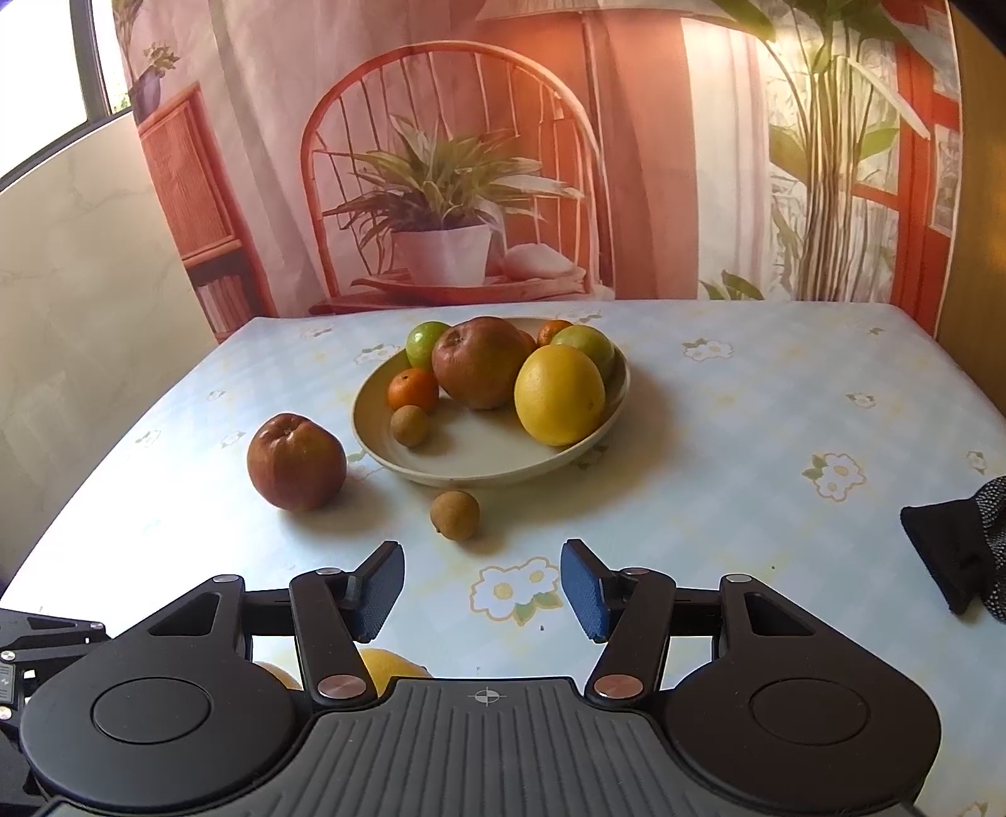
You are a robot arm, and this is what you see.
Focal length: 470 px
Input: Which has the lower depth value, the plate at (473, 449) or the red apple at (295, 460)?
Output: red apple
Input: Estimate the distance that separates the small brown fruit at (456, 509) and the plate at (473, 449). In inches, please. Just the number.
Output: 2.6
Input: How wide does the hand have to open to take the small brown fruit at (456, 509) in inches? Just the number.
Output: 1.0
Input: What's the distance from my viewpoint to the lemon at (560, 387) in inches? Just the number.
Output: 10.4
